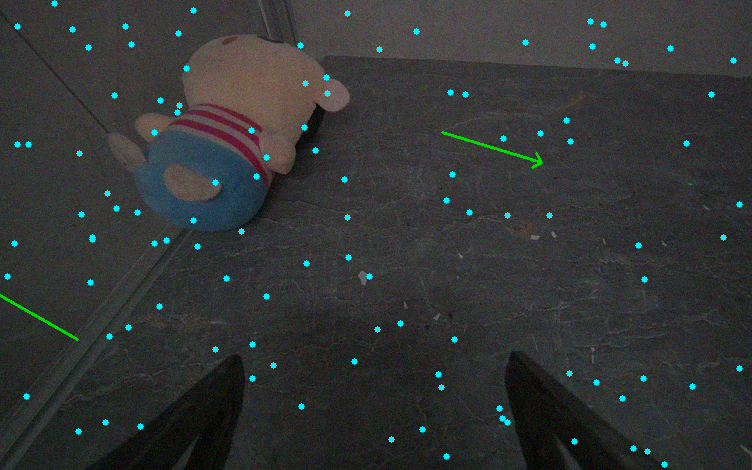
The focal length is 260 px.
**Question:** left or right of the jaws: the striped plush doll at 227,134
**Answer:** left

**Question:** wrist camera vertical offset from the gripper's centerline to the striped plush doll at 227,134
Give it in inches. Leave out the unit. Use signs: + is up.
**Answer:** 2.3

